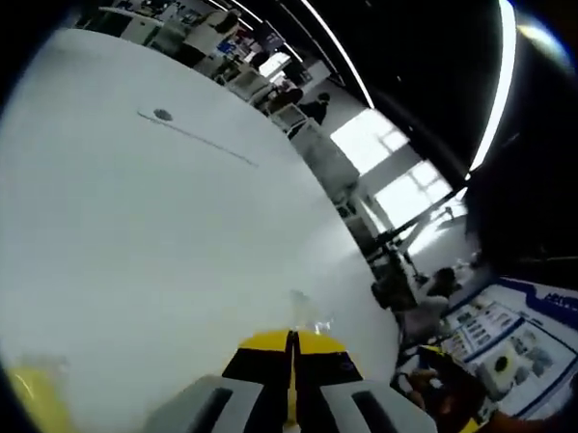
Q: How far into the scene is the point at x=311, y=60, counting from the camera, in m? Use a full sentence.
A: From the viewpoint of this photo, the point at x=311, y=60 is 4.922 m away.
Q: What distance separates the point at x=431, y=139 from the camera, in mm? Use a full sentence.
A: The estimated depth of the point at x=431, y=139 from the camera is 3283 mm.
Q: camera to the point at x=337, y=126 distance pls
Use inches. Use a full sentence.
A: From the viewpoint of this photo, the point at x=337, y=126 is 209.5 in away.
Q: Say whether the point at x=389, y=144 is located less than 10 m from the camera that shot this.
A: Yes.
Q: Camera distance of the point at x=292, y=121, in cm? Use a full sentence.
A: The point at x=292, y=121 has a depth from the camera of 272.6 cm.
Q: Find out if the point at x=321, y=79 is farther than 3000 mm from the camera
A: Yes.
